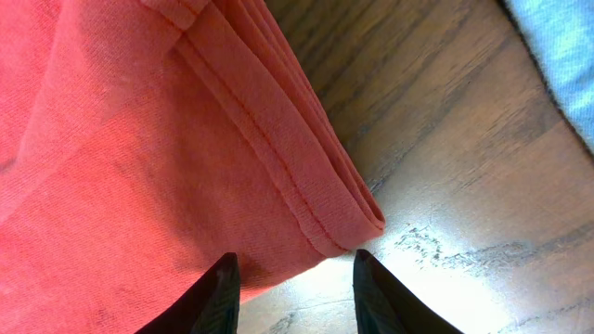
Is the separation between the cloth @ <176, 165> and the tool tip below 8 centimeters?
Yes

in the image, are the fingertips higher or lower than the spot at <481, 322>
Higher

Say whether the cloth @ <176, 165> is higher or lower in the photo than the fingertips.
Higher

